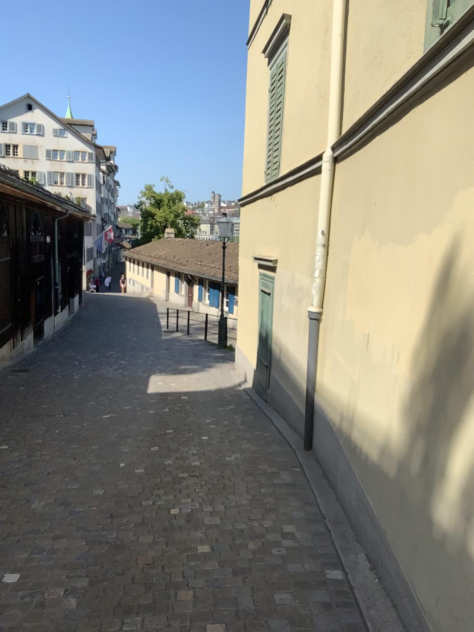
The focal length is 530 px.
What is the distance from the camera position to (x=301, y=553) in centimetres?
305

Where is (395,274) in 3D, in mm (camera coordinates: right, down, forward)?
(813, -208, 2744)

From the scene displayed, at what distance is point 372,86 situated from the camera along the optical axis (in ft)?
11.5

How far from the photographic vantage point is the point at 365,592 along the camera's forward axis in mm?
2580

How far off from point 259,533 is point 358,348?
133 centimetres

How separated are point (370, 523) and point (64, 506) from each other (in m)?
2.20

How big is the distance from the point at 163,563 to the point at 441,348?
1.98 meters

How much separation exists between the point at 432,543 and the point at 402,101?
2104mm

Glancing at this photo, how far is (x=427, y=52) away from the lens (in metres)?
2.34

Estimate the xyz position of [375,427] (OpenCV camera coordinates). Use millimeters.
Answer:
(767, 631, 2959)

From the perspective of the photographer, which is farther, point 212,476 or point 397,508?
point 212,476

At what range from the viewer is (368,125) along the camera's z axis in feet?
11.1

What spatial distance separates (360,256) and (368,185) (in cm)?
46

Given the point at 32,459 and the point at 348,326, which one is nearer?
the point at 348,326

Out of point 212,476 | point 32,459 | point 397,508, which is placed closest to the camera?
point 397,508

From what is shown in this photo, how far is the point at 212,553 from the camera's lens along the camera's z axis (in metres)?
3.07

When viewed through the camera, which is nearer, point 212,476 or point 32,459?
point 212,476

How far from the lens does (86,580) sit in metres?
2.80

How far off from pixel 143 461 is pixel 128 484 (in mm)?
601

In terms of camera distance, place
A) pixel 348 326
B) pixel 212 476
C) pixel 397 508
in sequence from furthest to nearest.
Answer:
pixel 212 476 > pixel 348 326 > pixel 397 508

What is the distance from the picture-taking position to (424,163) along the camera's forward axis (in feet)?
7.81

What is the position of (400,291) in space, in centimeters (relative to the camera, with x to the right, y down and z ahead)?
(81, -11, 264)

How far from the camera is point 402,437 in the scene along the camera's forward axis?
2.47 metres
